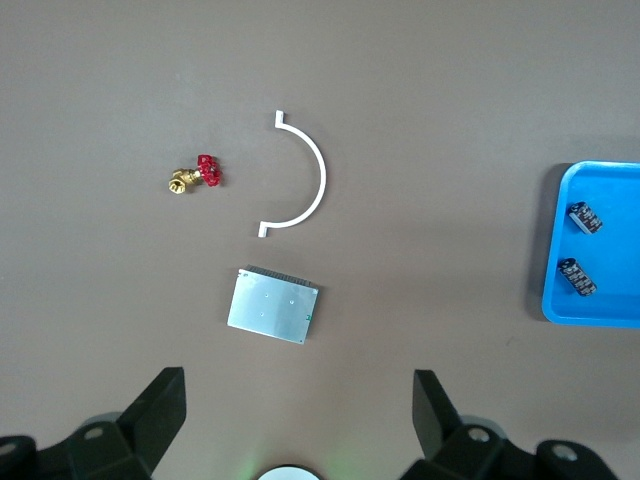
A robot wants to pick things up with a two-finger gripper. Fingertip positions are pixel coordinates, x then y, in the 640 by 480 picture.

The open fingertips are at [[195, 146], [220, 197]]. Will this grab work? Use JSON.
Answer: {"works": true}

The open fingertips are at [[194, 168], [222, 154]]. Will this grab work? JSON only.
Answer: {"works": true}

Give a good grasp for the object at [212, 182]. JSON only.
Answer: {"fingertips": [[203, 146], [222, 193]]}

